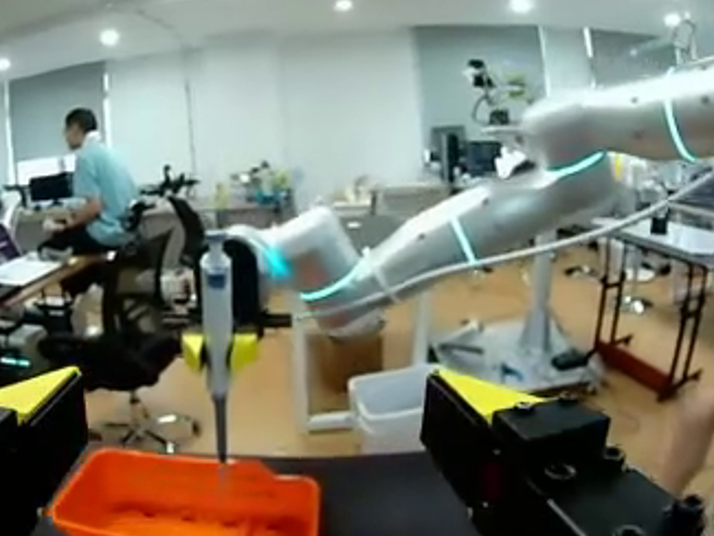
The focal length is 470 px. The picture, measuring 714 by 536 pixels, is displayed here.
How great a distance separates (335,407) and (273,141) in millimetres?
3595

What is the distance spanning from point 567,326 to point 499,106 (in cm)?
158.2

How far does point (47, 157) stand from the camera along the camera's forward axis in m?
4.848

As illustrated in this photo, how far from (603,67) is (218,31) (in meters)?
4.818

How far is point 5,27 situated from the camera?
288.9cm

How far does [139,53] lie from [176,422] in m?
4.488

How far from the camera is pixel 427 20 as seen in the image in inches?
186.20

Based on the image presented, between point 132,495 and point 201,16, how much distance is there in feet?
14.048

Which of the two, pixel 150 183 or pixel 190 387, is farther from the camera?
pixel 150 183

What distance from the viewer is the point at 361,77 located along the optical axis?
4.947m

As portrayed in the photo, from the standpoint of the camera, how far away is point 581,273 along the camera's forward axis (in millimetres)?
3930

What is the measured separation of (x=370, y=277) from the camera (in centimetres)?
63.2

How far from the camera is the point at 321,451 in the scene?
186.4cm

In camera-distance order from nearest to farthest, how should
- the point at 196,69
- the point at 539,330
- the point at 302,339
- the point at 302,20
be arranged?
the point at 302,339 → the point at 539,330 → the point at 302,20 → the point at 196,69

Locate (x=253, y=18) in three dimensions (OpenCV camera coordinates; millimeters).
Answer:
(-941, -2456, 4054)

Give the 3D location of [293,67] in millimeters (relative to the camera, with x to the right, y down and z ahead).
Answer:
(-655, -2239, 4844)

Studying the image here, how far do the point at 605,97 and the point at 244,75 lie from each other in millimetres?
4977

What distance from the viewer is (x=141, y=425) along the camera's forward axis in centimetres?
177.2

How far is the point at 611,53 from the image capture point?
16.586 ft

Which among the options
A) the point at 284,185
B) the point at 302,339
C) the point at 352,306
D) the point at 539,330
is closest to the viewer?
the point at 352,306

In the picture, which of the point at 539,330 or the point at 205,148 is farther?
the point at 205,148

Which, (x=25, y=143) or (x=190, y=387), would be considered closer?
(x=190, y=387)

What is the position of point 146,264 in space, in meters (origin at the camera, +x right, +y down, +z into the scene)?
(-0.778, 0.000, 1.614)
